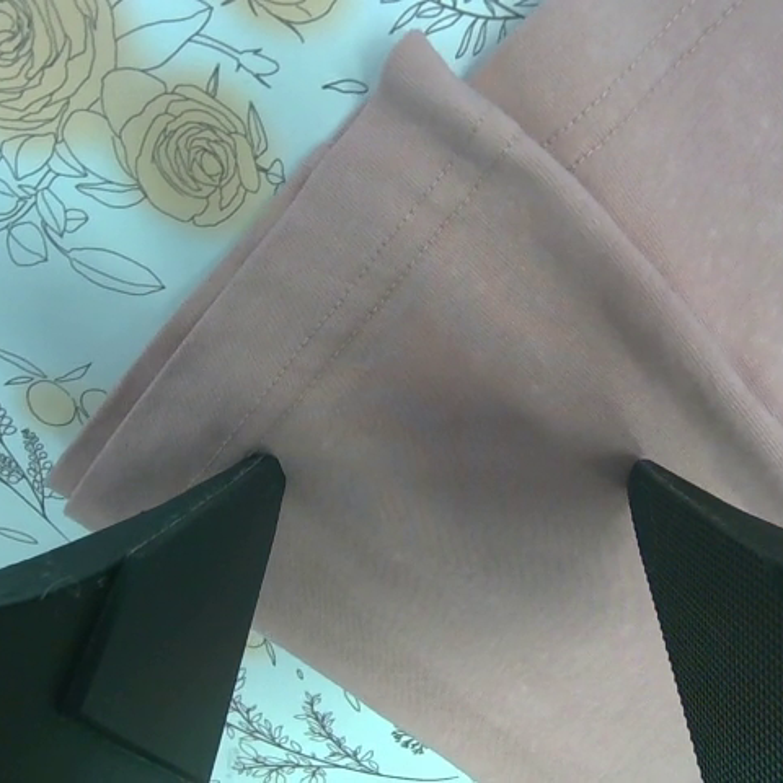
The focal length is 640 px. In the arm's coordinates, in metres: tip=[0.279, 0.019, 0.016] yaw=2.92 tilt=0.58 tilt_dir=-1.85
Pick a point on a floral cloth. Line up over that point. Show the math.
Floral cloth: at (126, 131)
Where the gripper would land: (449, 468)
Offset right in the picture ≈ -0.066 m
Offset up in the picture ≈ 0.074 m
Picture right, in the arm's axes = (cos(yaw), sin(yaw)) = (cos(2.92), sin(2.92)) = (-0.976, 0.220)
Picture up, in the arm's axes = (-sin(yaw), cos(yaw)) = (-0.220, -0.976)
Move = offset right × picture right + offset up × picture up = -0.066 × (-0.976, 0.220) + 0.074 × (-0.220, -0.976) = (0.048, -0.087) m
New position = tip + move = (0.279, 0.019) + (0.048, -0.087) = (0.327, -0.068) m
Length of the move = √(0.048² + (-0.087)²) = 0.099 m
Lined up to begin with (within 0.02 m)? 0.099 ≥ 0.02, so no
